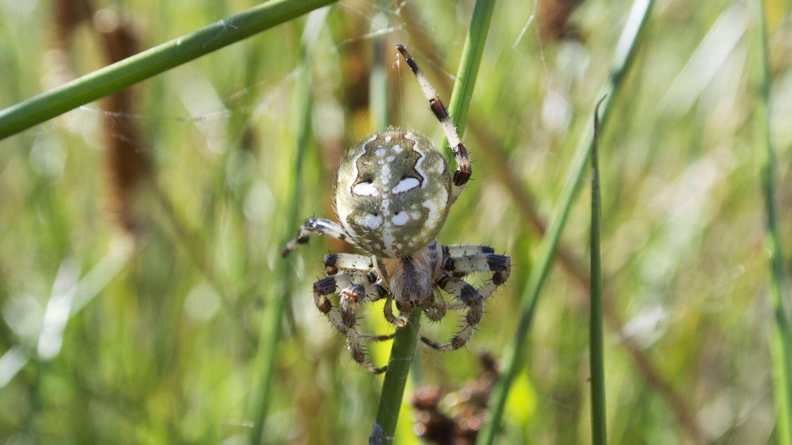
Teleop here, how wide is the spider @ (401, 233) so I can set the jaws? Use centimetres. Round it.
I'd put it at 2 centimetres.
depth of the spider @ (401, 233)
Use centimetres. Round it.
Maybe 9 centimetres.
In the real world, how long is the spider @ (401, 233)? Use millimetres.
Looks like 35 millimetres.
